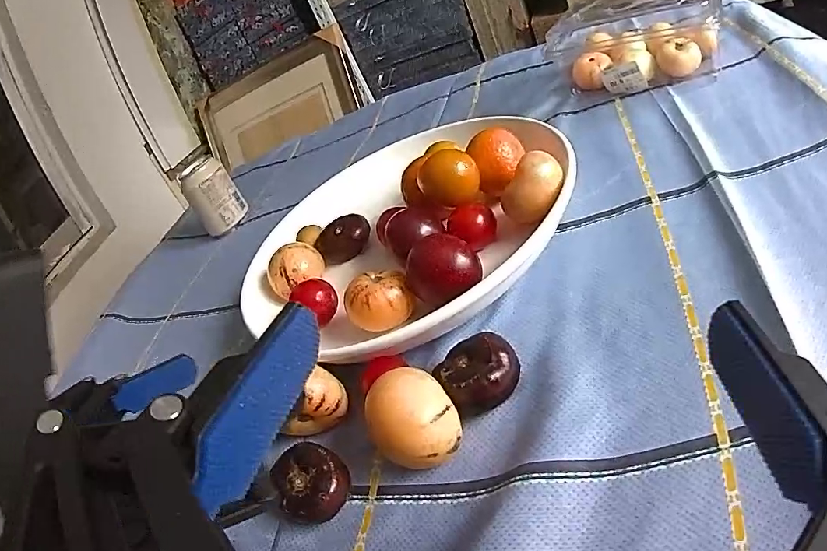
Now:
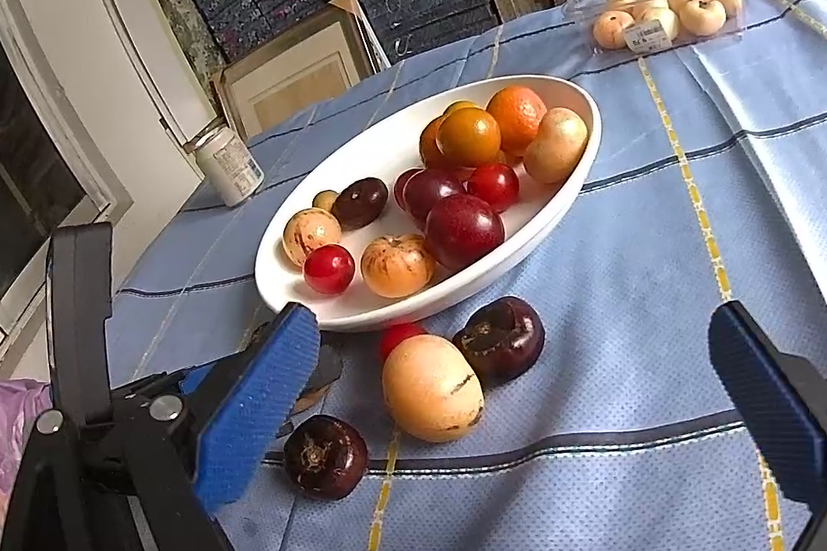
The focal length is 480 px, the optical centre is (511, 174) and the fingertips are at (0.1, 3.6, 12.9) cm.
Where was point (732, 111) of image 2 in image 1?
[704, 152]
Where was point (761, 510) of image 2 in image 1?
[727, 532]
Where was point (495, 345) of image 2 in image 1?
[473, 377]
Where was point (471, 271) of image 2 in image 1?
[450, 307]
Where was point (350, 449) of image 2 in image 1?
[333, 475]
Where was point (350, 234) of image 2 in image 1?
[333, 269]
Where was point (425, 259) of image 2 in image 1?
[406, 295]
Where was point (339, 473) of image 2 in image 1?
[323, 497]
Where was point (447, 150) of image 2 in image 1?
[428, 189]
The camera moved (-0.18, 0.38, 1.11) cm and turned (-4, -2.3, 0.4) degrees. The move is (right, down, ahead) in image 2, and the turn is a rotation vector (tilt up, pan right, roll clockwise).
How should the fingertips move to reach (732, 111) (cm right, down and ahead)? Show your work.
Same point in image 1: (704, 152)
Lens distortion: too large to triangulate
Estimated depth: about 29.1 cm
Right of the camera: about 14.6 cm
Down from the camera: about -4.1 cm
From the fingertips = (right, down, depth) - fingertips = (14.6, -4.1, 29.1) - (0.1, 3.6, 12.9) = (14.5, -7.7, 16.2) cm
Would the fingertips close on that exact spot? no
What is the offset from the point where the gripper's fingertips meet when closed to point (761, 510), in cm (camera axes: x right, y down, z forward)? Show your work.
Same point in image 1: (727, 532)
Lens distortion: too large to triangulate
Estimated depth: about 11.2 cm
Right of the camera: about 8.2 cm
Down from the camera: about 11.1 cm
From the fingertips = (right, down, depth) - fingertips = (8.2, 11.1, 11.2) - (0.1, 3.6, 12.9) = (8.1, 7.5, -1.7) cm
Would the fingertips close on that exact spot? no
